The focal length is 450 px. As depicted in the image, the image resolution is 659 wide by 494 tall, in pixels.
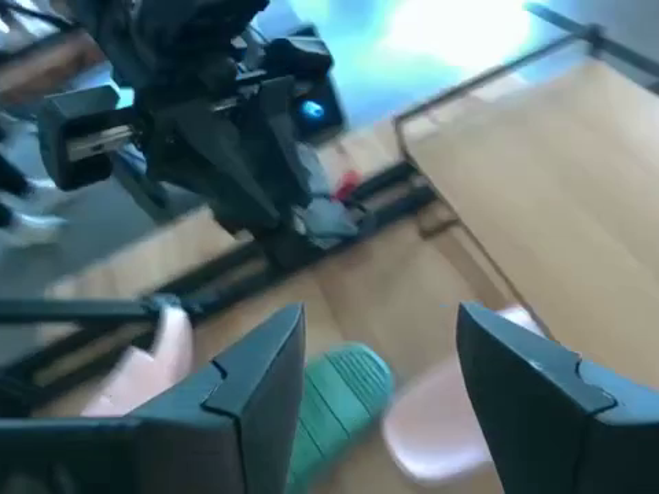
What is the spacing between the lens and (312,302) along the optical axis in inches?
20.10

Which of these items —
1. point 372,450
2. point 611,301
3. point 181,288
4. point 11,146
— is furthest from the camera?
point 11,146

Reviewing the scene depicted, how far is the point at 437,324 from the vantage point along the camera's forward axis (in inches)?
17.73

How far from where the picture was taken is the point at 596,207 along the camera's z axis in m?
0.389

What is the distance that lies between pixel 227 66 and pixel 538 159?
32.9cm

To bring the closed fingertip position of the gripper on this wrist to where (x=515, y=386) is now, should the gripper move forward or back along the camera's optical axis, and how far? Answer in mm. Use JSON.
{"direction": "back", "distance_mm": 31}

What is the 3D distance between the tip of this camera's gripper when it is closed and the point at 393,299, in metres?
0.379

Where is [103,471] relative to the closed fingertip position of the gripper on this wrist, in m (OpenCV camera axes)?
(-0.033, -0.001, -0.074)

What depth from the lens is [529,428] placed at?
73 millimetres

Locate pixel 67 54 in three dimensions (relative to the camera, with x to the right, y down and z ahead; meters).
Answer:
(-0.700, -0.518, 1.215)

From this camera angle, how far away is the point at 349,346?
1.393 ft

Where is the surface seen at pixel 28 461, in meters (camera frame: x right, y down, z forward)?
(-0.023, 0.016, 0.035)

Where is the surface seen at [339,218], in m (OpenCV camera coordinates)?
(0.013, -0.033, 0.525)

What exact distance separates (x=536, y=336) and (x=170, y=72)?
243 mm

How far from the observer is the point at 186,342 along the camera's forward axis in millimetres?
465

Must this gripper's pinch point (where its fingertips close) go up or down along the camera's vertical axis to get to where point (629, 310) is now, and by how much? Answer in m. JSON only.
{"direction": "down", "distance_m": 0.031}

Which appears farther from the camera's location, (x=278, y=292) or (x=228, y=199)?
(x=278, y=292)

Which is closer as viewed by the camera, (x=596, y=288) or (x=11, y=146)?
(x=596, y=288)

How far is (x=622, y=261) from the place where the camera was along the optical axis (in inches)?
13.84

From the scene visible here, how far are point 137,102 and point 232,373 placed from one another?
0.234 meters

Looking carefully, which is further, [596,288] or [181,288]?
[181,288]

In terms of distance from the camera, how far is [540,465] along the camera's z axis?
70 mm

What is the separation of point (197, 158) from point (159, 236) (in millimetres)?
432

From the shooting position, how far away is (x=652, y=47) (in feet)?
5.147

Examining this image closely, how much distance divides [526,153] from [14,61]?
1.409m

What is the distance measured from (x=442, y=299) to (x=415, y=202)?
0.130 meters

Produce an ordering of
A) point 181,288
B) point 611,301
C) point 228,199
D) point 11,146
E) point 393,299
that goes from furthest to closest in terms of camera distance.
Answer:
point 11,146 → point 181,288 → point 393,299 → point 611,301 → point 228,199
